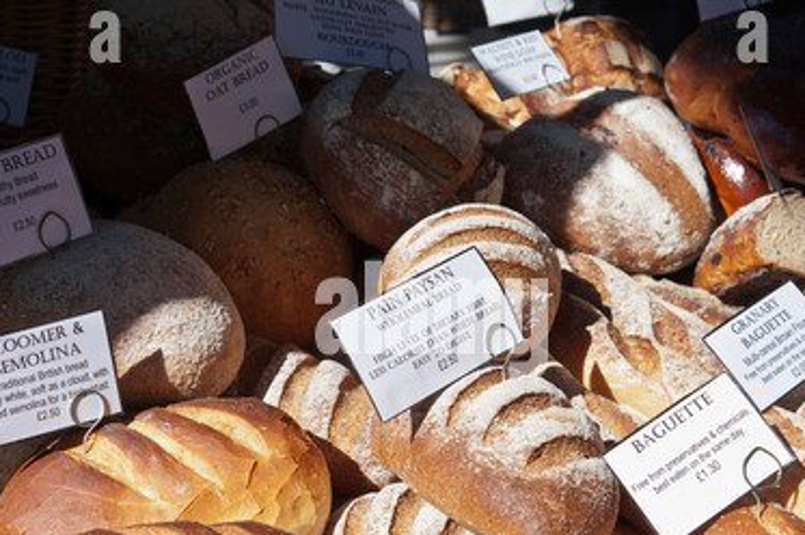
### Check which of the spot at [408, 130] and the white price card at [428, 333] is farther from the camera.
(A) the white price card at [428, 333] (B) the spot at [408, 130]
B

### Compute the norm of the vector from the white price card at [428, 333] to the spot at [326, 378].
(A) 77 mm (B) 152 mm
B

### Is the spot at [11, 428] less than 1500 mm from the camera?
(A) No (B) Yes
B

